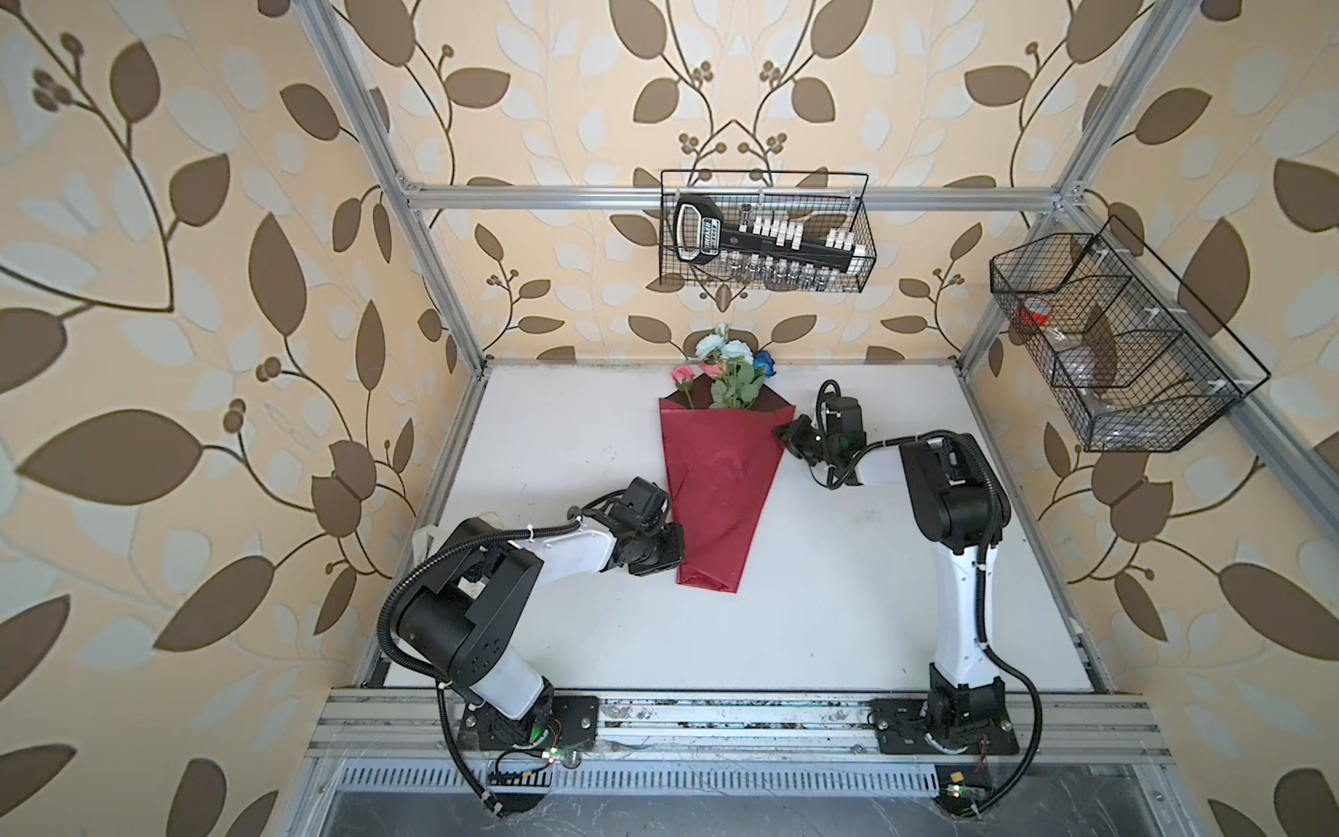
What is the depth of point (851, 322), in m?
1.176
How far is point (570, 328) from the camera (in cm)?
119.7
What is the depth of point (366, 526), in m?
0.865
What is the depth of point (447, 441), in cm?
115.4
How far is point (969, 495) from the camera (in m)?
0.610
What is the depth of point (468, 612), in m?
0.469
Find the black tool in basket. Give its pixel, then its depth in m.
(701, 234), 0.877 m
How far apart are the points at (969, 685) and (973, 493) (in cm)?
24.7
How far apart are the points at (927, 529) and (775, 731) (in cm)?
38.9
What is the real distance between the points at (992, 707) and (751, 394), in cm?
67.6
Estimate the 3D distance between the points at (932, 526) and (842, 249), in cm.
46.4
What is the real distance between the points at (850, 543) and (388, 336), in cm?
91.7
